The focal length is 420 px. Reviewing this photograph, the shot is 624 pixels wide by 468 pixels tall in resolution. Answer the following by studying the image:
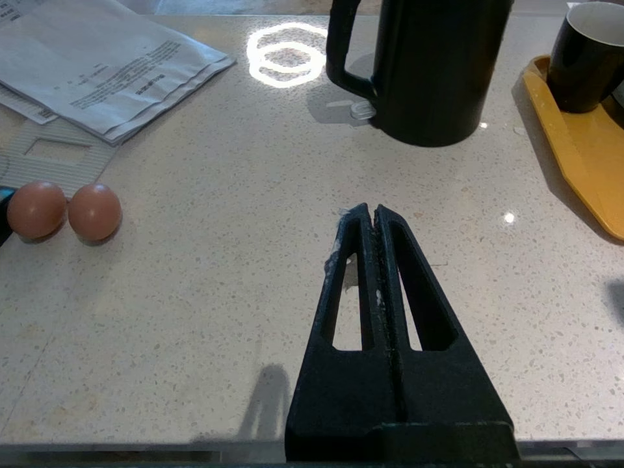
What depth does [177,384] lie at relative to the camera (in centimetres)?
33.6

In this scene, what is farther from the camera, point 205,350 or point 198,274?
point 198,274

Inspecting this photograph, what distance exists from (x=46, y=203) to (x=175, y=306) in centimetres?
16.2

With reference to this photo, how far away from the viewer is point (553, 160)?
46.3 cm

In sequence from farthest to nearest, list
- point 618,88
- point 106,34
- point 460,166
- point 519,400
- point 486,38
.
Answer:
point 106,34
point 618,88
point 460,166
point 486,38
point 519,400

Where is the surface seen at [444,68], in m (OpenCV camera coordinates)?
(0.129, -0.160, 0.404)

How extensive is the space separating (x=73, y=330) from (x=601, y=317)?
0.46 m

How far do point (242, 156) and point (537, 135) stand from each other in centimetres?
34.5

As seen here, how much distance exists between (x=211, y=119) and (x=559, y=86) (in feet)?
1.36

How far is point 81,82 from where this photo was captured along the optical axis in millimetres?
551

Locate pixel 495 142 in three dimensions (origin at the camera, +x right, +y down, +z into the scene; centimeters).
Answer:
(21.4, -10.6, 48.3)

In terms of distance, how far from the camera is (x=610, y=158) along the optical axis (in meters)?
0.46

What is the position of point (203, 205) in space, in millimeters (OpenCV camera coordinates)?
(-111, -29, 440)

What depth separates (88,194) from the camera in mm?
401

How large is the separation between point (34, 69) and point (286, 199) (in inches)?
15.53

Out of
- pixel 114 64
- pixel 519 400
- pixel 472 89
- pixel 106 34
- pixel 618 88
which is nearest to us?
pixel 519 400

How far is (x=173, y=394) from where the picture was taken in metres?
0.33

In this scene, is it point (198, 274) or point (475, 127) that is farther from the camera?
point (475, 127)

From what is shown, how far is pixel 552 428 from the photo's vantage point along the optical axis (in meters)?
0.31

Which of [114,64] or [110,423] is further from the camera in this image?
[114,64]

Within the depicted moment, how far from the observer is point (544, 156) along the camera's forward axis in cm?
46.7

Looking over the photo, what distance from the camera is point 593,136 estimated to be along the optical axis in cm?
48.1

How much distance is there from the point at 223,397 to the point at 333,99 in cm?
37.2
